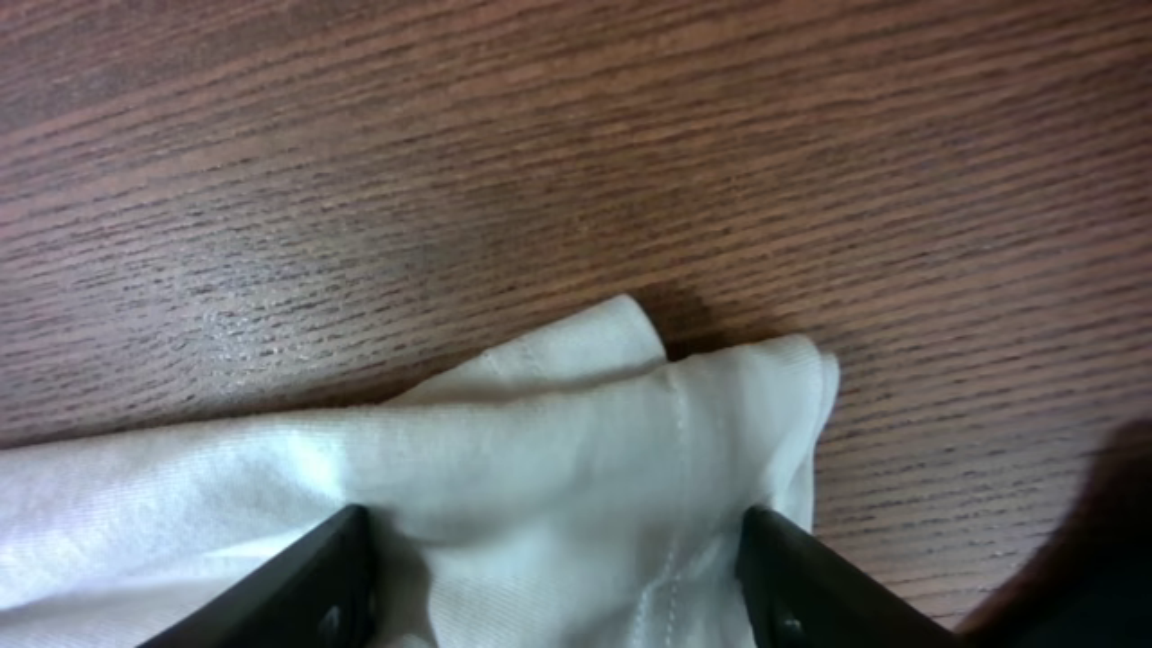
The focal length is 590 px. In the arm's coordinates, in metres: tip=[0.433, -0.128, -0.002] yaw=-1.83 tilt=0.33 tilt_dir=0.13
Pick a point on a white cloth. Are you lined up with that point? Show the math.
White cloth: at (558, 476)
Where the gripper would land: (569, 536)
Gap right in the picture ≈ -0.002 m
Gap up in the picture ≈ 0.011 m
Picture right, in the arm's axes = (cos(yaw), sin(yaw)) = (cos(-1.83), sin(-1.83)) = (-0.256, -0.967)
Picture up, in the arm's axes = (-sin(yaw), cos(yaw)) = (0.967, -0.256)
Move = gap right × picture right + gap up × picture up = -0.002 × (-0.256, -0.967) + 0.011 × (0.967, -0.256) = (0.011, -0.001) m
Target = tip + move = (0.433, -0.128) + (0.011, -0.001) = (0.444, -0.129) m
Distance to move = √(0.011² + (-0.001)²) = 0.011 m
Lined up (within 0.02 m)? 0.011 < 0.02, so yes
